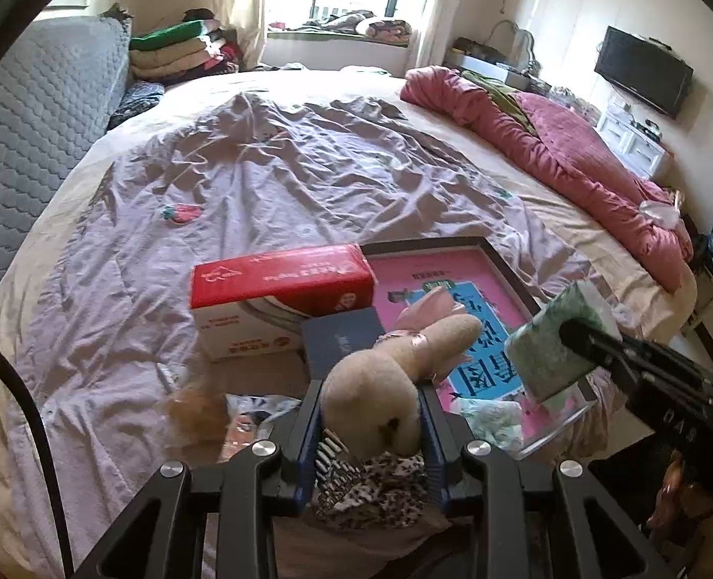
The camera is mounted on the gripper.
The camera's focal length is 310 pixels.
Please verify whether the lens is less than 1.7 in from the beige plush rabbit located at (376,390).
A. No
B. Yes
A
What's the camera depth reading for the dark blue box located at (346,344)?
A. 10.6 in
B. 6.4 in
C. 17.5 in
A
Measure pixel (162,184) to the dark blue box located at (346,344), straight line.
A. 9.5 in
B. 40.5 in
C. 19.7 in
C
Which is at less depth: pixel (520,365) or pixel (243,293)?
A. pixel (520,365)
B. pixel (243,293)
A
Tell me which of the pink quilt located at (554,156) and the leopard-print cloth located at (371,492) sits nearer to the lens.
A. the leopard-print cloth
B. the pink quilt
A
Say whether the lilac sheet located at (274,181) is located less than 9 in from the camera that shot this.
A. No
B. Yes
A
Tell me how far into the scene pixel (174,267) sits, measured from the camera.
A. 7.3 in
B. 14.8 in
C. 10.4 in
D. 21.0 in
B
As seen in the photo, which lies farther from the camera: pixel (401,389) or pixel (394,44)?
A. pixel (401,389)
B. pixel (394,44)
B
